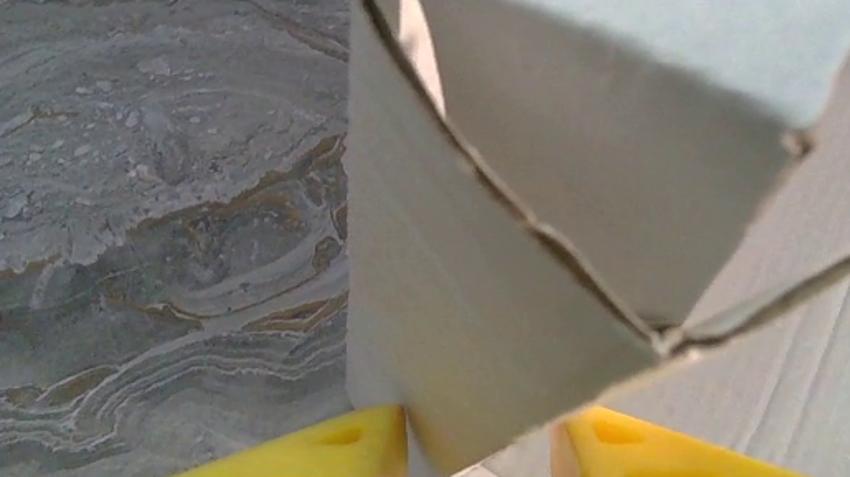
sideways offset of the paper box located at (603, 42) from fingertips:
Right by 0.8 cm.
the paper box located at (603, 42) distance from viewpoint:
4.2 cm.
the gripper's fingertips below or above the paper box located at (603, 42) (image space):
Below.
